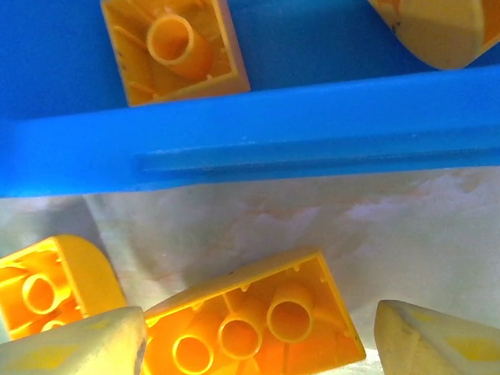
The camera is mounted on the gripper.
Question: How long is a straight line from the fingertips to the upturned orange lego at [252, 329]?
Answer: 0.4 cm

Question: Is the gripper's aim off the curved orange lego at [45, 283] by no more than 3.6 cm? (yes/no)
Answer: No

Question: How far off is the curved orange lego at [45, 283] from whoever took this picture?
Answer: 10.9 cm

